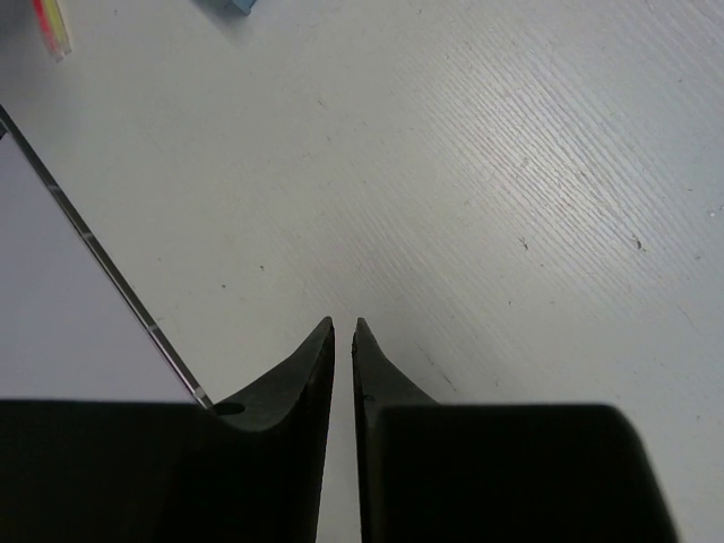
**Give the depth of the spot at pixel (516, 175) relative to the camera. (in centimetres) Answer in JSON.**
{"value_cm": 26.7}

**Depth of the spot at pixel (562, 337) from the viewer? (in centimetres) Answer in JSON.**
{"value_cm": 26.5}

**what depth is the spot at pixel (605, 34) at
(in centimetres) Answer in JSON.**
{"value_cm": 24.8}

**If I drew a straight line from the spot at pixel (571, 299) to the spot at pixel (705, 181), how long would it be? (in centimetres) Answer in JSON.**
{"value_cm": 9.4}

